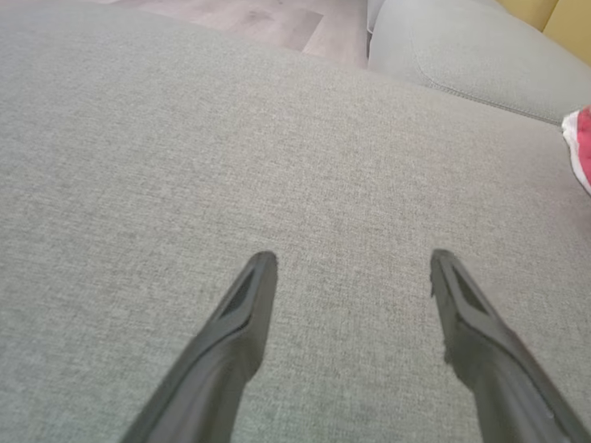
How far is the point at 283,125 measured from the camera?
10.30 inches

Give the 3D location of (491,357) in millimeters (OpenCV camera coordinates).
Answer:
(37, 26, 70)

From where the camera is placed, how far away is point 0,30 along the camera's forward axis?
1.053 feet

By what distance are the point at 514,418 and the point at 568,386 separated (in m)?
0.128

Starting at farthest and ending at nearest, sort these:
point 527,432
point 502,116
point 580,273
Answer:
point 502,116
point 580,273
point 527,432

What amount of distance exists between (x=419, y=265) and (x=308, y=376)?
0.078m

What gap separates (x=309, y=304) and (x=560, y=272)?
14.2 centimetres

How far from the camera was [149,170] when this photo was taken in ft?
0.681

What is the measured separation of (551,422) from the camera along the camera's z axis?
0.056m

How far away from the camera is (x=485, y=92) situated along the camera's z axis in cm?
58.2

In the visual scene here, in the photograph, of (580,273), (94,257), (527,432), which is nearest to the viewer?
(527,432)

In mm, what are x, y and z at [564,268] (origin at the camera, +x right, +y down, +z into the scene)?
(150, 26, 200)

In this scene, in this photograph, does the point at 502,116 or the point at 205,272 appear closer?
the point at 205,272

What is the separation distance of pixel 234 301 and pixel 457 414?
107 mm

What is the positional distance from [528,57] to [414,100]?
1.766ft

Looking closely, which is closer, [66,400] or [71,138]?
[66,400]

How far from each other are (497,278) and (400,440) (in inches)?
3.89

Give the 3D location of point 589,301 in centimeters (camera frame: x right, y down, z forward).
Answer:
(15.3, 4.2, 18.4)

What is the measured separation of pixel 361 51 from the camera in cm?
180.6

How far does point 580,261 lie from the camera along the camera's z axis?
0.206 m

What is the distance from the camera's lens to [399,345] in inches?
6.15

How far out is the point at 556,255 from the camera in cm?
20.7
